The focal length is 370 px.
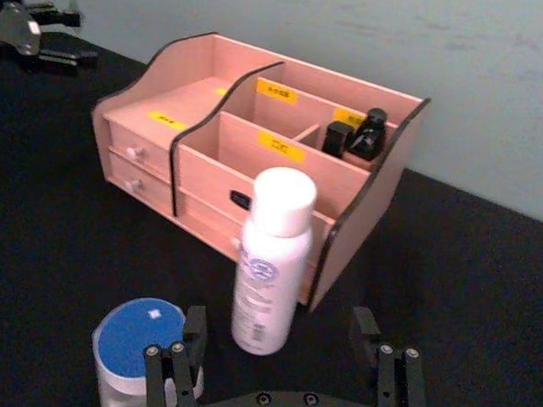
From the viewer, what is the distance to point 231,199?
315 mm

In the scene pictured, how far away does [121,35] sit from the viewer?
0.735 meters

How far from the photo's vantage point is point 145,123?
0.365 metres

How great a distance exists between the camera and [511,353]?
0.995ft

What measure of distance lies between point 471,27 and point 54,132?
0.531 meters

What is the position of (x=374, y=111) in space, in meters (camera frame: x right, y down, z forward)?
(0.085, -0.077, 0.302)

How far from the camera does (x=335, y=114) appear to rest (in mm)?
352

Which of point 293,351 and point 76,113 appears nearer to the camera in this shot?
point 293,351

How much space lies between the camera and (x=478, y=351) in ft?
0.988

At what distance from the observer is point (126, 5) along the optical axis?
0.685 meters

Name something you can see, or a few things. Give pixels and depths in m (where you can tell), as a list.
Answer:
- jar (140,351)
- bottle (270,262): 0.209 m

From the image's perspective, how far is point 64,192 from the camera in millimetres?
390

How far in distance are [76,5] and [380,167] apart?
0.803m

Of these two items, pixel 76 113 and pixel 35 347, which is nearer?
pixel 35 347

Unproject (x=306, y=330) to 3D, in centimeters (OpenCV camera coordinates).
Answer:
(2.8, 10.4, 29.6)

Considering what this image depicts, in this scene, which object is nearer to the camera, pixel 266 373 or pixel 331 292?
pixel 266 373

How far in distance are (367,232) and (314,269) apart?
108 millimetres

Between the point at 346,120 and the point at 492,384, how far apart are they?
24.8cm
